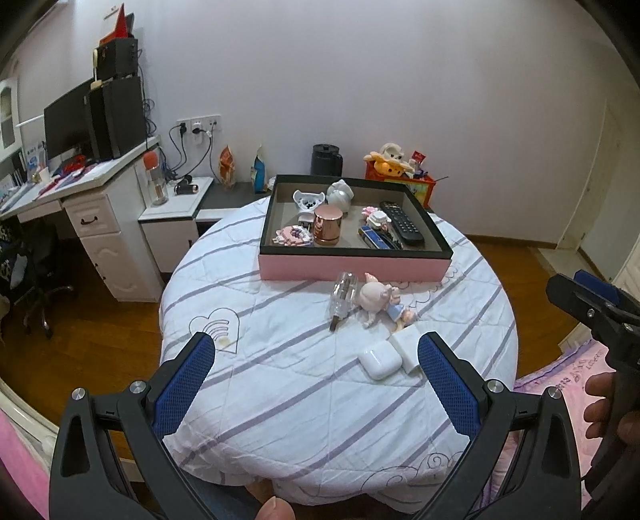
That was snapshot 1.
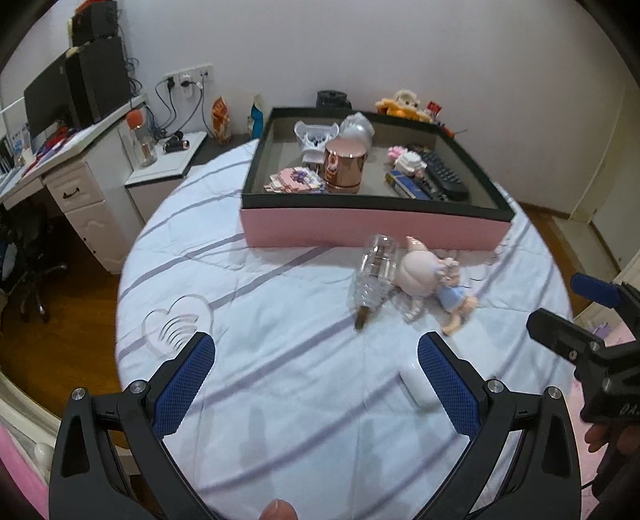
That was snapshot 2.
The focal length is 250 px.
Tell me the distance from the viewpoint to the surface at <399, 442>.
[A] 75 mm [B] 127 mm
B
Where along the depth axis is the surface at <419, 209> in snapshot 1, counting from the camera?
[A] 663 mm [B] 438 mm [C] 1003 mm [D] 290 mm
B
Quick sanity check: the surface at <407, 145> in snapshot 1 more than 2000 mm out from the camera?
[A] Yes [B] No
B
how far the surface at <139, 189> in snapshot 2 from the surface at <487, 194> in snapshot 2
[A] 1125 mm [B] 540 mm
A
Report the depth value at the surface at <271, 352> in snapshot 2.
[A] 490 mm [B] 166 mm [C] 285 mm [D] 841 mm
B
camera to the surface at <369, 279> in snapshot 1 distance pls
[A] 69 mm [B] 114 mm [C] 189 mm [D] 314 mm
D
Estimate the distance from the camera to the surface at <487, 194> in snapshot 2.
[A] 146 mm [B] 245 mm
B
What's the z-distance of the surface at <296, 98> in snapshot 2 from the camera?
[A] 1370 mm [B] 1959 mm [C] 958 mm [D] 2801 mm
C
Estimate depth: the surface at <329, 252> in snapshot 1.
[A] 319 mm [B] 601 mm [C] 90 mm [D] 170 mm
A
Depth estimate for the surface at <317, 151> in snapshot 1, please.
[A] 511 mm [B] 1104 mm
B
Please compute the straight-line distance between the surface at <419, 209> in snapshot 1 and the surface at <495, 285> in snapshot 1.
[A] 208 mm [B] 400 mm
A
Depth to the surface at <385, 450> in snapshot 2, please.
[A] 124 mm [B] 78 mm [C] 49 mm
A
